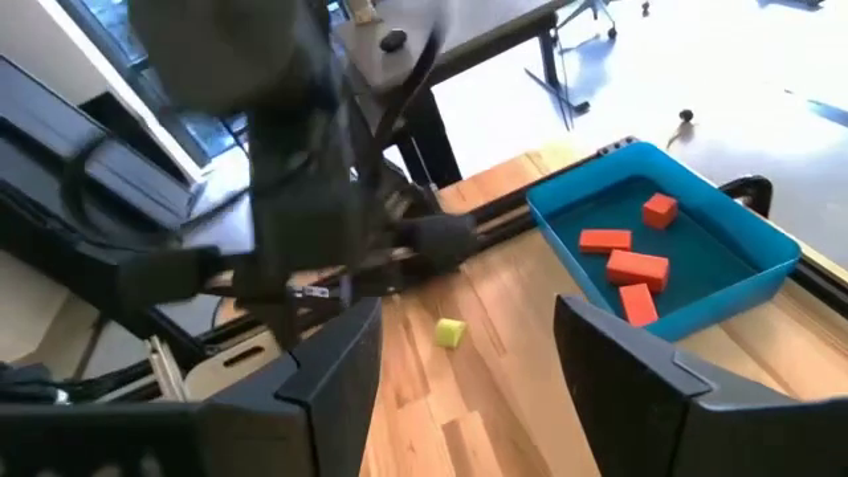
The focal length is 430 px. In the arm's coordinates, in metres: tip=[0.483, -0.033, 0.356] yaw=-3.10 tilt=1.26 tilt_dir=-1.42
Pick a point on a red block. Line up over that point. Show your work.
Red block: pixel (634, 269)
Spot straight below the gripper: below the image
Error right in the image ≈ 0.122 m
Error up in the image ≈ 0.282 m
Image right, in the arm's axes = (cos(yaw), sin(yaw)) = (cos(-3.10), sin(-3.10)) = (-0.999, -0.042)
Image up, in the arm's axes = (-sin(yaw), cos(yaw)) = (0.042, -0.999)
Move = error right · image right + error up · image up = 0.122 · (-0.999, -0.042) + 0.282 · (0.042, -0.999) = (-0.110, -0.287) m
Target = tip + move = (0.483, -0.033) + (-0.110, -0.287) = (0.373, -0.320) m
Length of the move = √((-0.110)² + (-0.287)²) = 0.307 m
Already lined up (within 0.02 m)? 0.307 ≥ 0.02, so no
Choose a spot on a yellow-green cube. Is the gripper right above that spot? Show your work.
Yellow-green cube: pixel (448, 326)
Spot straight below the gripper: below the image
Error right in the image ≈ -0.106 m
Error up in the image ≈ 0.275 m
Image right, in the arm's axes = (cos(yaw), sin(yaw)) = (cos(-3.10), sin(-3.10)) = (-0.999, -0.042)
Image up, in the arm's axes = (-sin(yaw), cos(yaw)) = (0.042, -0.999)
Move = error right · image right + error up · image up = -0.106 · (-0.999, -0.042) + 0.275 · (0.042, -0.999) = (0.117, -0.270) m
Target = tip + move = (0.483, -0.033) + (0.117, -0.270) = (0.600, -0.303) m
Length of the move = √(0.117² + (-0.270)²) = 0.294 m
Lined up (within 0.02 m)? 0.294 ≥ 0.02, so no
